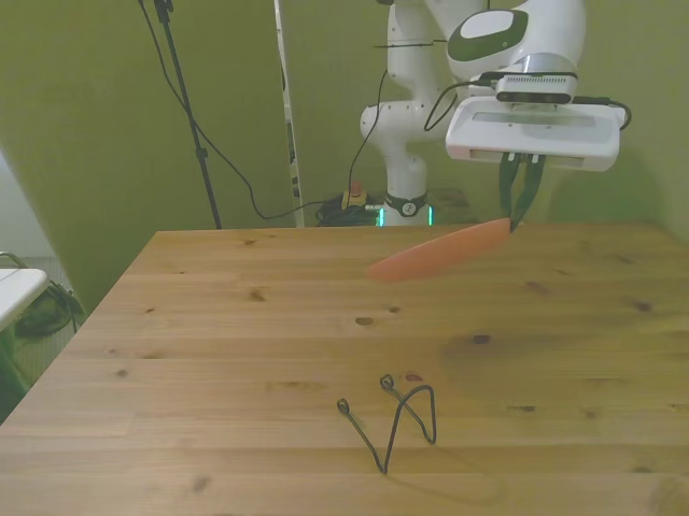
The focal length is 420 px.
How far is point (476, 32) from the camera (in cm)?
55.4
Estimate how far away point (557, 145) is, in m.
0.486
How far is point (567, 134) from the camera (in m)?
0.487
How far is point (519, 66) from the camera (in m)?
0.519
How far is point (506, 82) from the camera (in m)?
0.519
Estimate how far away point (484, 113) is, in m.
0.537
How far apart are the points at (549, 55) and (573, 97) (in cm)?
5.8
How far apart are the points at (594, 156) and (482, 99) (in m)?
0.151
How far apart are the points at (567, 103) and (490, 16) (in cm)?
16.2
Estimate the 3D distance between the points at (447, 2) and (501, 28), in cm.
20.9
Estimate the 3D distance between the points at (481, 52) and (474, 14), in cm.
6.2
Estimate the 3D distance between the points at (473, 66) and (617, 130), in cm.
20.3
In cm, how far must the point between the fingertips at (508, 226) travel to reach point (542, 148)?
10.0
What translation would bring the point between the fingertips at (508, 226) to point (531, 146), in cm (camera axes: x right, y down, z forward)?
3.0, -9.6, 0.8
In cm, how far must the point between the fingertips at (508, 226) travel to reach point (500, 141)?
10.9
